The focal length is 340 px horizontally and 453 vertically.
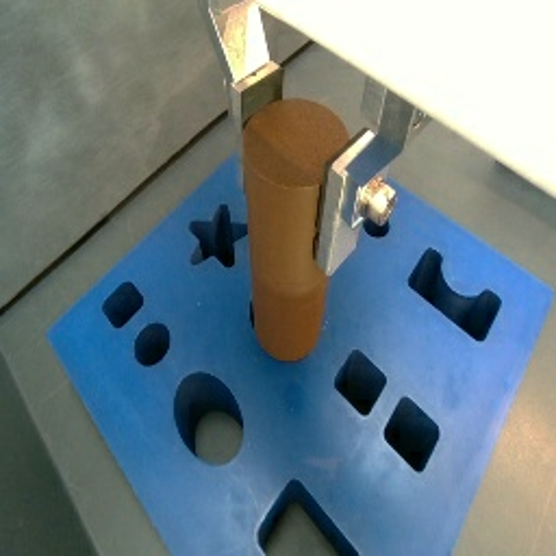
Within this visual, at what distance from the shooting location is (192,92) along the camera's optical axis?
1.185ft

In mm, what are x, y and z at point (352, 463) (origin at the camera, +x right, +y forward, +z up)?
(41, 171, -70)

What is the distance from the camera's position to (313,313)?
0.574 ft

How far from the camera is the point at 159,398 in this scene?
0.630ft

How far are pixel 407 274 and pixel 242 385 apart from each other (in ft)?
0.387

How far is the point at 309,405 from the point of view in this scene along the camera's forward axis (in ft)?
0.610

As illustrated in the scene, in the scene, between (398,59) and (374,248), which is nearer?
(398,59)

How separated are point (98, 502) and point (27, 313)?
14.4cm

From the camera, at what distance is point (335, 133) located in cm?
13.5

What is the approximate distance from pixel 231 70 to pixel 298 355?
11.2cm

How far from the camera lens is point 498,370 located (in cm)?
18.9

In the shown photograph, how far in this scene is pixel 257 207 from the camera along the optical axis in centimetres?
13.5

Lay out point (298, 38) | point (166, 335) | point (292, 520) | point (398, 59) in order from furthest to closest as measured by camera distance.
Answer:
point (298, 38) → point (166, 335) → point (292, 520) → point (398, 59)

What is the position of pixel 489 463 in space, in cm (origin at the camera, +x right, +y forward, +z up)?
(13.7, 21.2, -8.7)

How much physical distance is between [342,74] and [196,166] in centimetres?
20.1

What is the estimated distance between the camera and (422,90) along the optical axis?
0.231ft

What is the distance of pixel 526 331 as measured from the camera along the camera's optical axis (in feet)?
0.651

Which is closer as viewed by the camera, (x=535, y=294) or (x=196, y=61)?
(x=535, y=294)

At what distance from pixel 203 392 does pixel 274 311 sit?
7.5cm

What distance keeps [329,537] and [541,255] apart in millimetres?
249

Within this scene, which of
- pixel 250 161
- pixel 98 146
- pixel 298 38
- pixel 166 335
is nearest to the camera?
pixel 250 161

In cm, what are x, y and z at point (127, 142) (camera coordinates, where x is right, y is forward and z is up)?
(-14.0, 32.8, 10.1)
